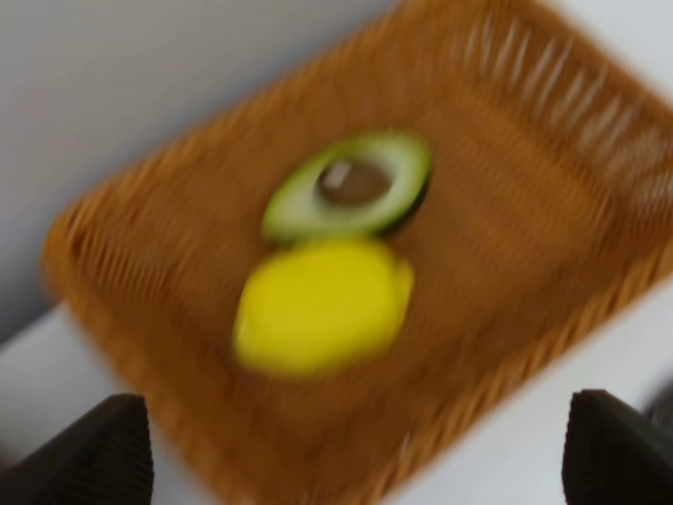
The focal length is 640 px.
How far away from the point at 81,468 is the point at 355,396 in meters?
0.247

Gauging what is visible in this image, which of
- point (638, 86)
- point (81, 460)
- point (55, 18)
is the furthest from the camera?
point (638, 86)

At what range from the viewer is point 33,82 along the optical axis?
0.297 metres

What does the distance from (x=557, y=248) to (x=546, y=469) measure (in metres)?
0.122

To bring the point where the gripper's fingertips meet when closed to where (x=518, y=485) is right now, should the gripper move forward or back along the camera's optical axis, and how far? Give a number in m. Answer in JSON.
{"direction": "forward", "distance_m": 0.191}

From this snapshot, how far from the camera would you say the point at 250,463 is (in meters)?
0.310

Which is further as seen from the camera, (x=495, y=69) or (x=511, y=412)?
(x=495, y=69)

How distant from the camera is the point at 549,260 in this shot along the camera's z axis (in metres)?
0.363

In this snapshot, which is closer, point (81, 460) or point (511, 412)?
point (81, 460)

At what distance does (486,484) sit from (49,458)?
262 millimetres

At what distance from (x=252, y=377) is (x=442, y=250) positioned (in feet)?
0.419

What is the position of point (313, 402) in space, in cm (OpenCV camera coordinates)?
(-1.5, 7.6, 33.2)

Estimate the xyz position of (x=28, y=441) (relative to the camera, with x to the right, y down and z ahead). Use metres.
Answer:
(-0.159, 0.094, 0.326)

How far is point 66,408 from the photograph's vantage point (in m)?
0.332

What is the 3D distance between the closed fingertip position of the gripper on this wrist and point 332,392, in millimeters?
215

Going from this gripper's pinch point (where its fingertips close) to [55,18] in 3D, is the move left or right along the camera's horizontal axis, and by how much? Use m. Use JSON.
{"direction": "left", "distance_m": 0.130}

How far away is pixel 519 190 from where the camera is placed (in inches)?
15.01

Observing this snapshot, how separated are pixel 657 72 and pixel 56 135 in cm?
36.1

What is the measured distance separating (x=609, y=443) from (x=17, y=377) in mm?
319

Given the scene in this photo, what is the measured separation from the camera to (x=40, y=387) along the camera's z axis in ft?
1.102

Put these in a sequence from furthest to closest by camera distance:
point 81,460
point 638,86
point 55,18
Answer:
point 638,86 > point 55,18 > point 81,460

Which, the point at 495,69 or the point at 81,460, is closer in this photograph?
the point at 81,460

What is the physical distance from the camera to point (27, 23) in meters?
0.277

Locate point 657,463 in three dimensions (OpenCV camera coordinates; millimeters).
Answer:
(45, 29, 91)

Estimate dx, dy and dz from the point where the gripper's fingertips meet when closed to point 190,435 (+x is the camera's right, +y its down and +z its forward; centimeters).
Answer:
(-7.3, 5.2, 17.3)

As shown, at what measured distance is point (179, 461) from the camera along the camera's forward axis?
298 millimetres

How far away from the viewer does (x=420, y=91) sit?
1.351ft
